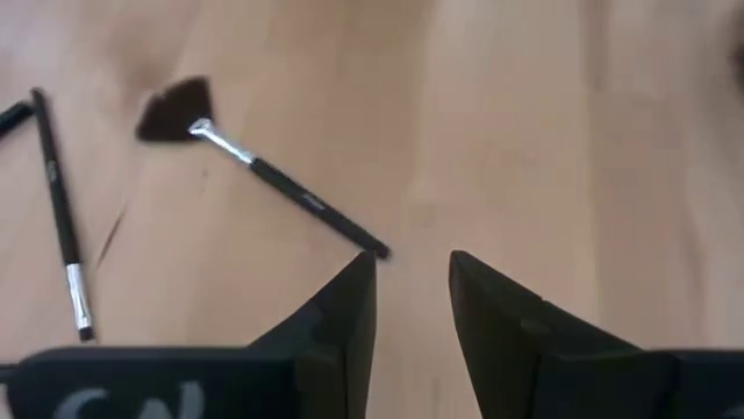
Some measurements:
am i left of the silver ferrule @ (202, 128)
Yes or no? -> no
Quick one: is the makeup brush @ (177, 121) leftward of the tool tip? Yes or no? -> yes
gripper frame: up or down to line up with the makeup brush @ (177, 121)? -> up
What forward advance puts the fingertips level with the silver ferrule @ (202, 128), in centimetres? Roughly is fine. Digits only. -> 8
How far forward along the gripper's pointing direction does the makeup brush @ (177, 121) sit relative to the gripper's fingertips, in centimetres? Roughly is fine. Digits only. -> 8
